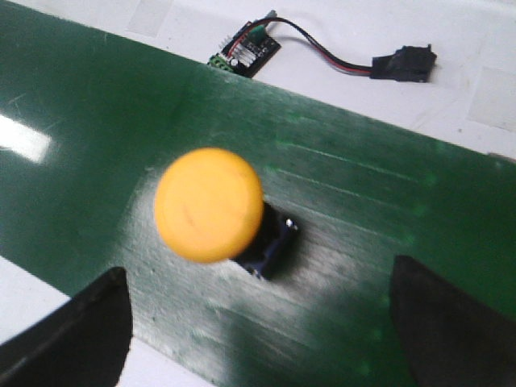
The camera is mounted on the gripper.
To touch the yellow button, the robot must shift its gripper 1.9 centimetres to the left, 1.8 centimetres up and 2.3 centimetres forward.
